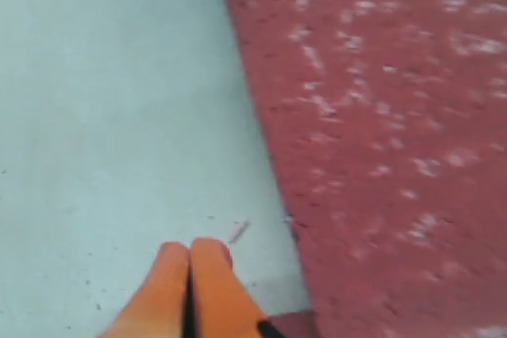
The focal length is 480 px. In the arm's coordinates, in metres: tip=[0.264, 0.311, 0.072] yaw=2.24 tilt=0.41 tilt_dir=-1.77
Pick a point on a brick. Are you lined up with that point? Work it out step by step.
Brick: pixel (371, 112)
Going straight down, the gripper lands at: (242, 220)
Error right in the image ≈ 0.046 m
Error up in the image ≈ 0.043 m
Image right, in the arm's axes = (cos(yaw), sin(yaw)) = (cos(2.24), sin(2.24)) = (-0.620, 0.784)
Image up, in the arm's axes = (-sin(yaw), cos(yaw)) = (-0.784, -0.620)
Move = error right × image right + error up × image up = 0.046 × (-0.620, 0.784) + 0.043 × (-0.784, -0.620) = (-0.062, 0.009) m
New position = tip + move = (0.264, 0.311) + (-0.062, 0.009) = (0.202, 0.320) m
Length of the move = √((-0.062)² + 0.009²) = 0.063 m
Lined up (within 0.02 m)? 0.063 ≥ 0.02, so no
